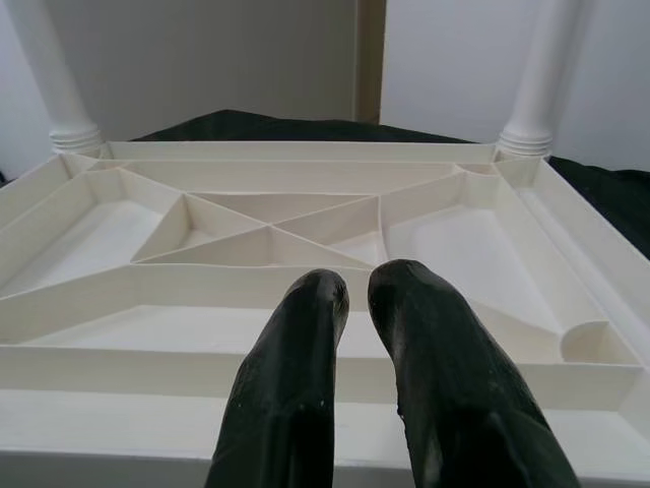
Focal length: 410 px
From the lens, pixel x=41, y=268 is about 25 cm away.
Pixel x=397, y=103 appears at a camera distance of 56 cm.
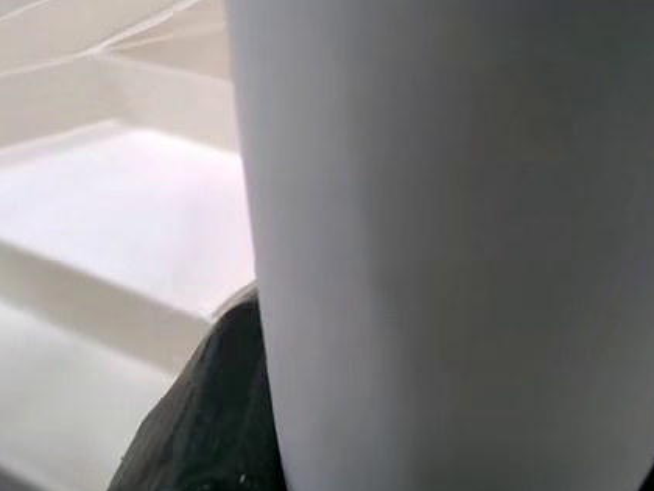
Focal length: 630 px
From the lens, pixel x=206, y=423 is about 6 cm away.
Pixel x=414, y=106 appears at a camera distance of 5 cm.
